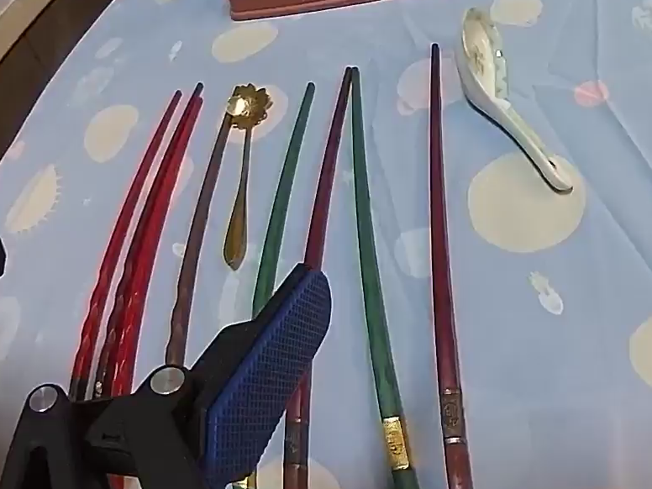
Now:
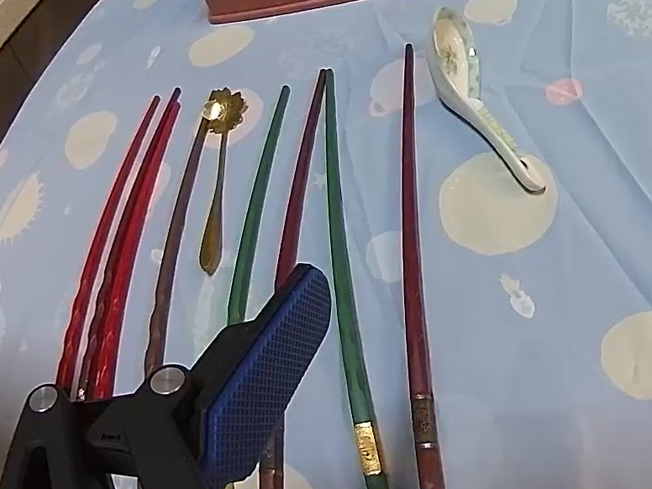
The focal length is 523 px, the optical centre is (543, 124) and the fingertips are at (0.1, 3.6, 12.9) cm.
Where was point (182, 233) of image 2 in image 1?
[206, 227]
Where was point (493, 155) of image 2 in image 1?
[520, 155]
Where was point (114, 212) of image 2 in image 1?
[135, 205]
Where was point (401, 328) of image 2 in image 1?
[430, 324]
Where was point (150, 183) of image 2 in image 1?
[172, 177]
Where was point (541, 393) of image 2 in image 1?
[571, 389]
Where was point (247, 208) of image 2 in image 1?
[273, 203]
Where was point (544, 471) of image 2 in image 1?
[573, 466]
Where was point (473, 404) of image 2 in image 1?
[503, 399]
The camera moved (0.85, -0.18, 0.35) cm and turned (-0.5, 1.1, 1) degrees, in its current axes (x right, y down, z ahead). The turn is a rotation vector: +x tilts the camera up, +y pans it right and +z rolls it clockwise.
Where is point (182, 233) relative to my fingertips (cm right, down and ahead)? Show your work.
In image 1: (206, 227)
Lens distortion: too large to triangulate
Depth ~ 20.9 cm
Right of the camera ~ -17.8 cm
Down from the camera ~ 5.4 cm
Offset = (right, down, depth) - fingertips = (-17.8, 5.4, 20.9) - (0.1, 3.6, 12.9) = (-17.9, 1.8, 8.0) cm
Would the fingertips close on that exact spot? no
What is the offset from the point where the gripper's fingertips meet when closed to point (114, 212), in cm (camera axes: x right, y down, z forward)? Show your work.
In image 1: (135, 205)
Lens distortion: too large to triangulate
Depth ~ 21.6 cm
Right of the camera ~ -24.1 cm
Down from the camera ~ 5.0 cm
Offset = (right, down, depth) - fingertips = (-24.1, 5.0, 21.6) - (0.1, 3.6, 12.9) = (-24.2, 1.4, 8.7) cm
Would the fingertips close on that exact spot? no
